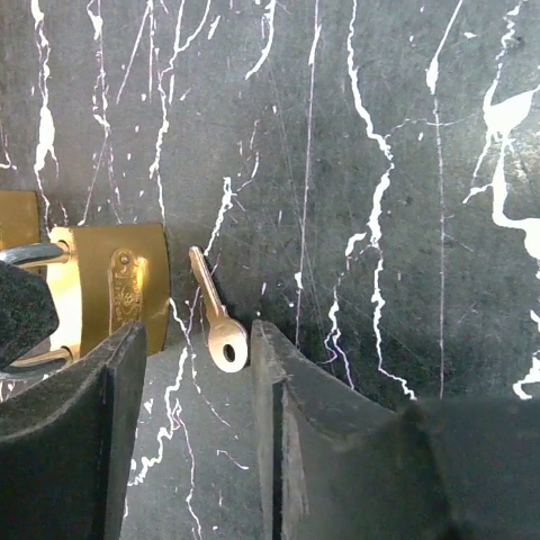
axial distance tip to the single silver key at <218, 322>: 0.4 inches.
